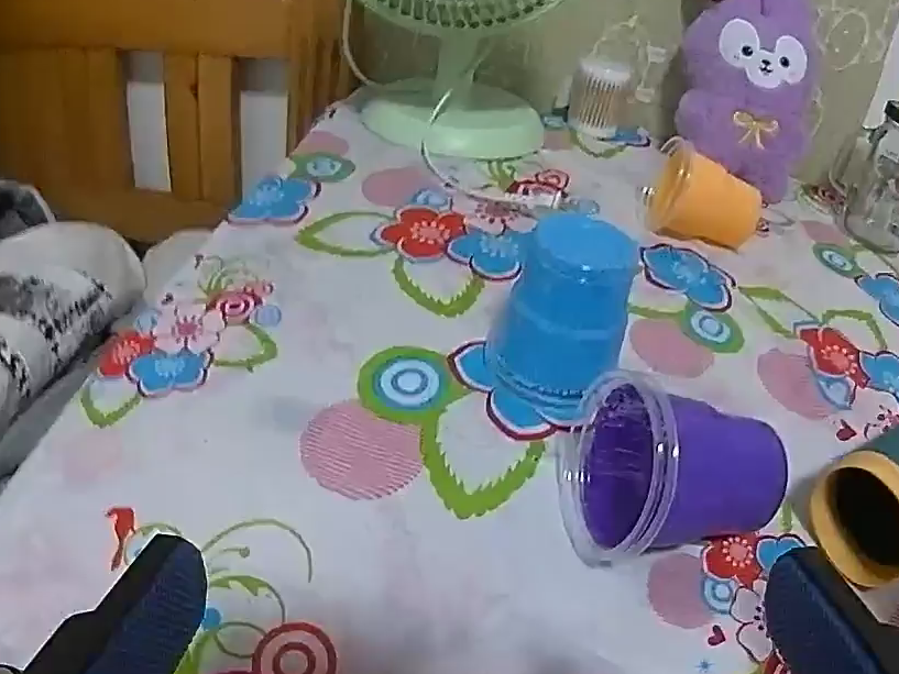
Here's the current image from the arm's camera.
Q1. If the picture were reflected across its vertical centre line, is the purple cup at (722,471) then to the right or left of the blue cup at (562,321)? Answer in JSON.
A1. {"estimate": "left"}

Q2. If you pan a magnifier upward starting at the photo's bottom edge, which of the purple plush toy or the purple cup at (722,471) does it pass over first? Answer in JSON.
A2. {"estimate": "the purple cup"}

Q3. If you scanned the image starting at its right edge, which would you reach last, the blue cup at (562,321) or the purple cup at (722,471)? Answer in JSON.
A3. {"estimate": "the blue cup"}

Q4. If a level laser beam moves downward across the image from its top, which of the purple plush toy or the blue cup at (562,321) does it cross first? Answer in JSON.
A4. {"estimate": "the purple plush toy"}

